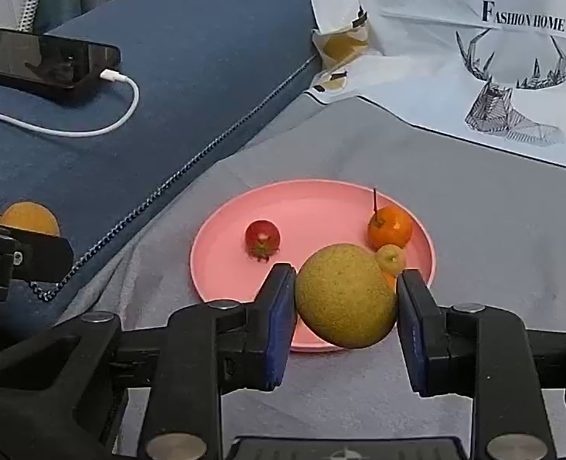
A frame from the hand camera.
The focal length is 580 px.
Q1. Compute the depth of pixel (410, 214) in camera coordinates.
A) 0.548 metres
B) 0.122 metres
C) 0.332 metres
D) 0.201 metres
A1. A) 0.548 metres

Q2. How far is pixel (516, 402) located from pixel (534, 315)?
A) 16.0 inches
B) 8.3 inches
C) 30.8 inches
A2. A) 16.0 inches

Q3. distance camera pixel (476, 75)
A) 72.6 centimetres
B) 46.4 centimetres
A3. A) 72.6 centimetres

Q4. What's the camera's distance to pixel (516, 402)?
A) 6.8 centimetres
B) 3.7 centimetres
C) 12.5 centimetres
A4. A) 6.8 centimetres

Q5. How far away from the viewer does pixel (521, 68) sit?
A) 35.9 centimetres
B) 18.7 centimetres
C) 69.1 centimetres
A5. C) 69.1 centimetres

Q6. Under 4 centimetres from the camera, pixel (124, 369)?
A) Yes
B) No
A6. B) No

